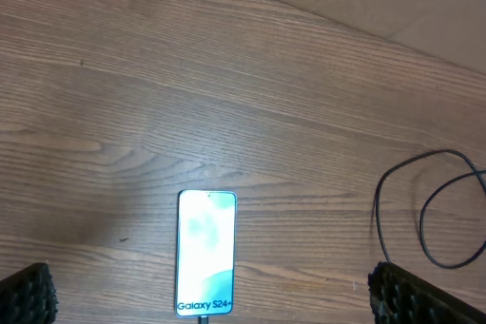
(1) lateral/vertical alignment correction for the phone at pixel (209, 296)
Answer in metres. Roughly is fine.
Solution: 0.01 to the right, 0.24 down
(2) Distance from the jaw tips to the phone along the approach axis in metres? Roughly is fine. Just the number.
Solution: 0.21
